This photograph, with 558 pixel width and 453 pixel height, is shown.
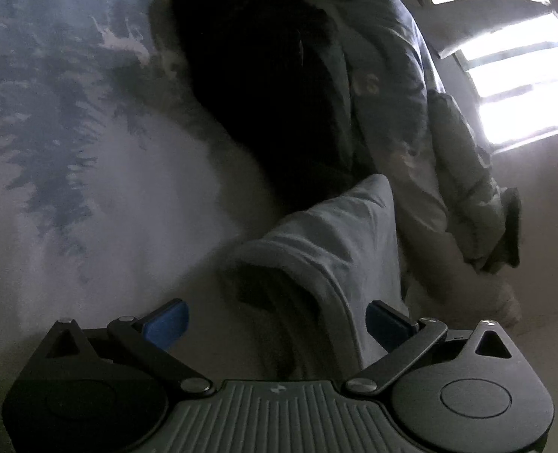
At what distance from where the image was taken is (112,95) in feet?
0.412

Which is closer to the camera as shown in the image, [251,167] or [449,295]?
[251,167]

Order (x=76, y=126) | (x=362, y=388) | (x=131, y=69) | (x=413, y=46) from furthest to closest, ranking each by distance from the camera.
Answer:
(x=413, y=46)
(x=131, y=69)
(x=76, y=126)
(x=362, y=388)

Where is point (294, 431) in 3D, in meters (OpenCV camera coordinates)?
(0.003, 0.039, 0.043)

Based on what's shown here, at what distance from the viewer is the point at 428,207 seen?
24.05 inches

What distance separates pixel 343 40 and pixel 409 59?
173 mm

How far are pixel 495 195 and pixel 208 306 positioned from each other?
84.2cm

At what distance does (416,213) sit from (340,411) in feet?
2.138

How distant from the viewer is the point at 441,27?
2.527 feet

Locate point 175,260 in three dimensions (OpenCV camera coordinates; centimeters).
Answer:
(-5.3, 1.7, 13.6)

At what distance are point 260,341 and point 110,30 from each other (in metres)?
0.232

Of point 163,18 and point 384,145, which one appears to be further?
point 384,145

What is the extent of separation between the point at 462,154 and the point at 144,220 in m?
0.774

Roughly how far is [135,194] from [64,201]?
39 millimetres

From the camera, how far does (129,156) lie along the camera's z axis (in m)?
0.129

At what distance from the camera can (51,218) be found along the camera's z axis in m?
0.087

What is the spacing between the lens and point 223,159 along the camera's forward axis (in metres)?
0.194

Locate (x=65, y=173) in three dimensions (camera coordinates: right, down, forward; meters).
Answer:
(-0.094, -0.024, 0.096)

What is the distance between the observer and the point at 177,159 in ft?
0.517

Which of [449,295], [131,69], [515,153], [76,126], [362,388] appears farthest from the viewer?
[515,153]

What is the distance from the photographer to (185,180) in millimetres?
159

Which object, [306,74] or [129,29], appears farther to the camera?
[306,74]

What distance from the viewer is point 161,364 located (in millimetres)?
64
